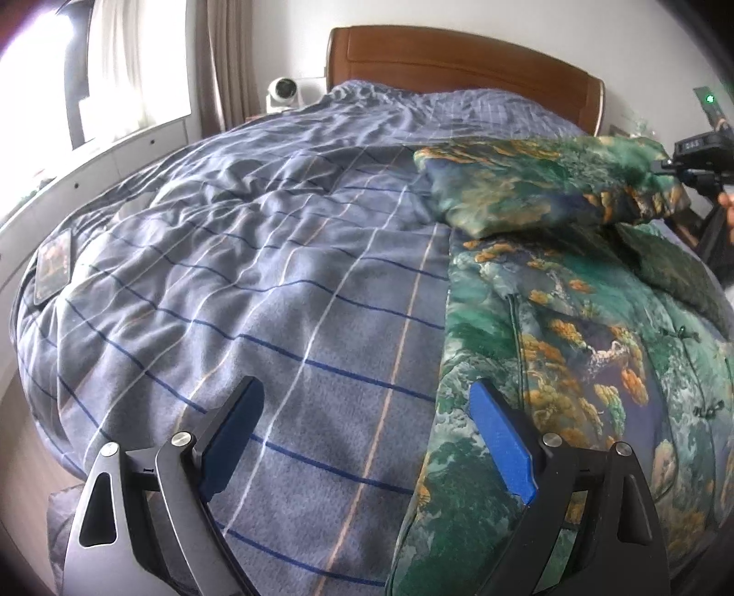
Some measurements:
Where along the depth axis is the blue-grey striped duvet at [275, 275], counting from the camera, in metres?
0.206 m

The point at [569, 315] or the large green garment at [573, 348]: which one is nearer the camera?
the large green garment at [573, 348]

How far into the scene is the point at [585, 251], counting from the camera, in metres?
0.235 m

How much distance separates the camera from the point at [242, 484], in metres?
0.105 m

From the viewpoint of this shot, is the point at [303, 533] under 0.14 m away? True or false?
true

Find the depth of the point at [350, 196]. [metres]
0.317 m

